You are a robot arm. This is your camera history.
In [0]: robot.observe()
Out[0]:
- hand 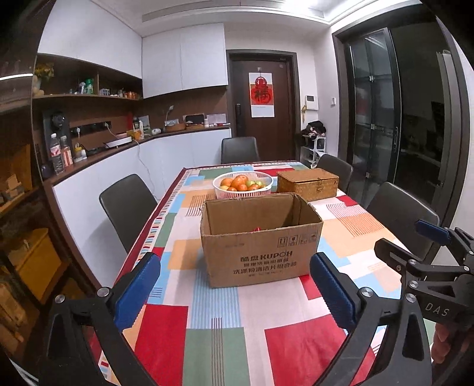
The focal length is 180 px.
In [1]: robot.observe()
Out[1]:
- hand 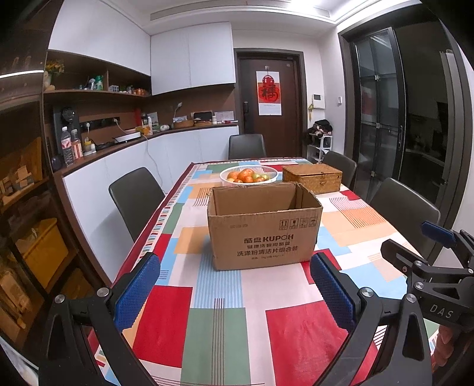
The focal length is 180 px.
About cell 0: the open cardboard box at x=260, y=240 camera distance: 31.5 centimeters.
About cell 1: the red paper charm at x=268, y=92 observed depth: 219.7 centimeters.
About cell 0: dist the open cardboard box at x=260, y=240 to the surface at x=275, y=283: 13.6 centimeters.
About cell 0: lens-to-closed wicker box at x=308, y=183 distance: 67.7 centimeters.
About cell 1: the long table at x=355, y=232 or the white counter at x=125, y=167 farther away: The white counter.
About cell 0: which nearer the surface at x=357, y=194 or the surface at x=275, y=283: The surface at x=275, y=283.
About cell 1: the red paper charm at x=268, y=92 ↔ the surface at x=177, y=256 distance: 250.3 centimeters.
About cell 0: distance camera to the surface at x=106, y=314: 5.2 centimeters.
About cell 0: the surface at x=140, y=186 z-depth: 97.9 centimeters.
